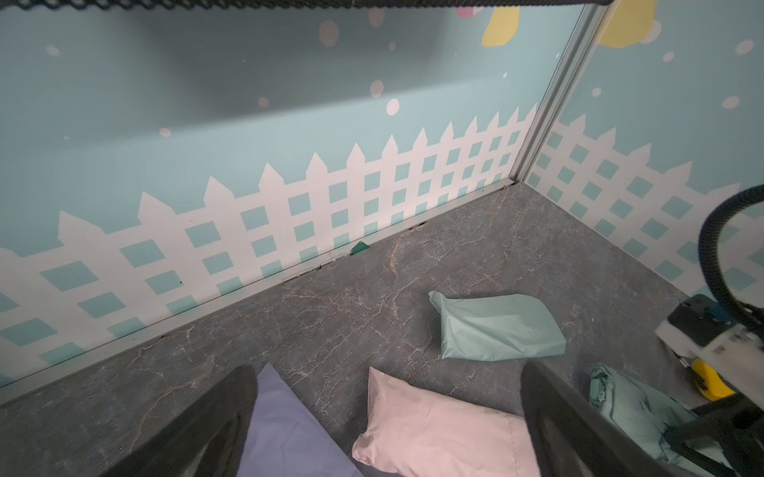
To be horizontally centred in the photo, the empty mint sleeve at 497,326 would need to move left.
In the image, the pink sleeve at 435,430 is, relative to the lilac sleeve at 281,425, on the right.
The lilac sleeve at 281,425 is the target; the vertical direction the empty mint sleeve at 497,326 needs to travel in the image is down.
